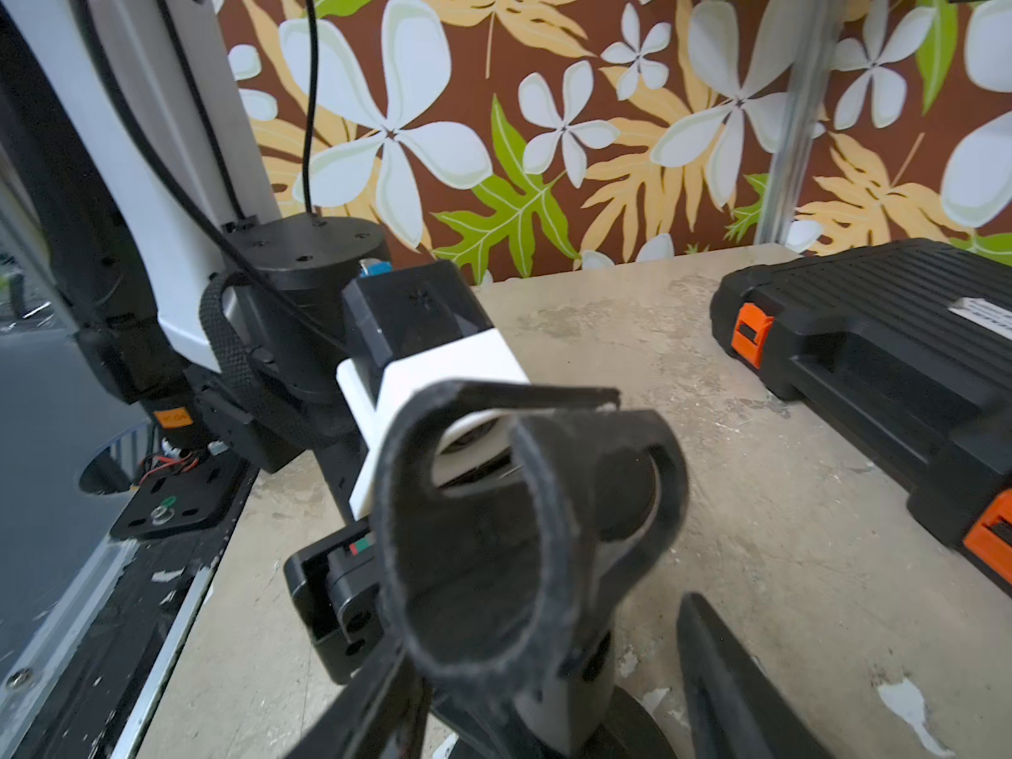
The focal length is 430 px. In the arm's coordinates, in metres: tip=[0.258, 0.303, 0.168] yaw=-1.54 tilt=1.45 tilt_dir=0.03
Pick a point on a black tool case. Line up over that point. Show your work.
Black tool case: pixel (983, 375)
Going straight down, the gripper lands: below the image
Offset right in the image: about 0.285 m
Offset up in the image: about 0.190 m
Image right, in the arm's axes = (cos(yaw), sin(yaw)) = (cos(-1.54), sin(-1.54)) = (0.031, -1.000)
Image up, in the arm's axes = (-sin(yaw), cos(yaw)) = (1.000, 0.031)
Move = offset right * image right + offset up * image up = 0.285 * (0.031, -1.000) + 0.190 * (1.000, 0.031) = (0.199, -0.279) m
Goal = tip + move = (0.258, 0.303) + (0.199, -0.279) = (0.457, 0.024) m
Distance to move = sqrt(0.199^2 + (-0.279)^2) = 0.343 m
Lined up before the move (within 0.02 m)? 0.343 >= 0.02, so no
